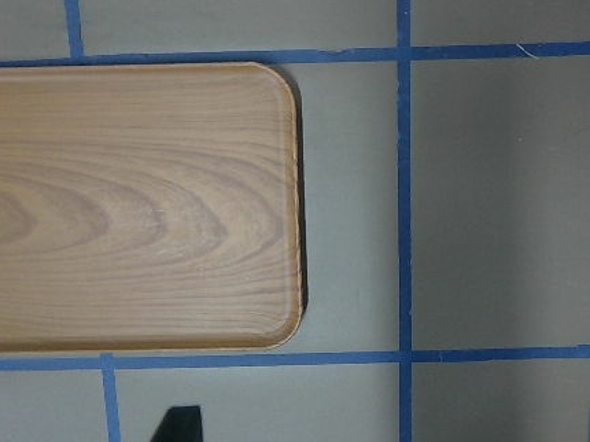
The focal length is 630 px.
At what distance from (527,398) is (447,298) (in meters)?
0.110

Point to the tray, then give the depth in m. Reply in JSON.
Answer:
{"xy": [99, 203], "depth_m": 0.505}

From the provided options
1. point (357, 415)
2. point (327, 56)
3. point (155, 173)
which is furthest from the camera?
point (357, 415)

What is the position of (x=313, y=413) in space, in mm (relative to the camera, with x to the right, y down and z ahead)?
(16, 159, 533)

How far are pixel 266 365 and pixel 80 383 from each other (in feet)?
0.506

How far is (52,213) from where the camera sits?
0.510 metres

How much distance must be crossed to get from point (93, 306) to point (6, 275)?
0.239 feet

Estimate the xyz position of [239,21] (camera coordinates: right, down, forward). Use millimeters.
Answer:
(-41, -147, 465)

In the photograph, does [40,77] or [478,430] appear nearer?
[40,77]

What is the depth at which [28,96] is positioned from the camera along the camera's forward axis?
49.0cm

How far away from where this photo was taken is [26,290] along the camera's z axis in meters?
0.526

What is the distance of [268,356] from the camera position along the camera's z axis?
52.4 centimetres

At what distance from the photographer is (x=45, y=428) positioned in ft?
1.822

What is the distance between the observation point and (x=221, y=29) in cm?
46.7

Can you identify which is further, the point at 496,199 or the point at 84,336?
the point at 84,336

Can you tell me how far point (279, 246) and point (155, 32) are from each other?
18.6cm

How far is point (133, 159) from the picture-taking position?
0.495 m

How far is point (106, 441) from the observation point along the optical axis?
1.818 feet
